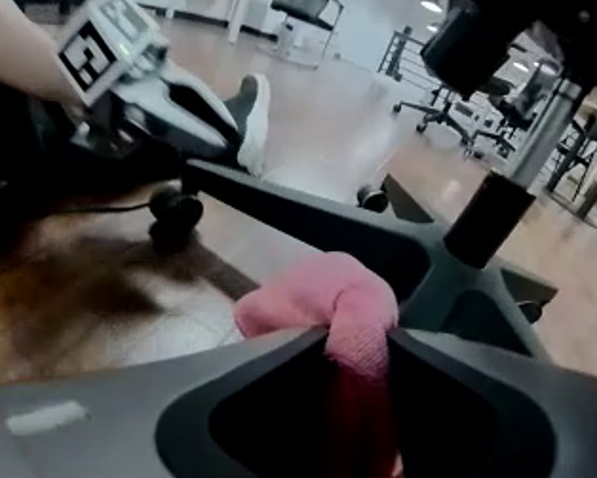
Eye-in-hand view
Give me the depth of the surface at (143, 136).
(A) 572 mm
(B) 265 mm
B
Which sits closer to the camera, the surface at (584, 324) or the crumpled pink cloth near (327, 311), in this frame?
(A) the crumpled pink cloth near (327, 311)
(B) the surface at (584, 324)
A
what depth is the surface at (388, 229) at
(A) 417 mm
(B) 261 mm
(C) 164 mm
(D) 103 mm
B
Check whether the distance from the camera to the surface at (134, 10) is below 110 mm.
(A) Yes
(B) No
B
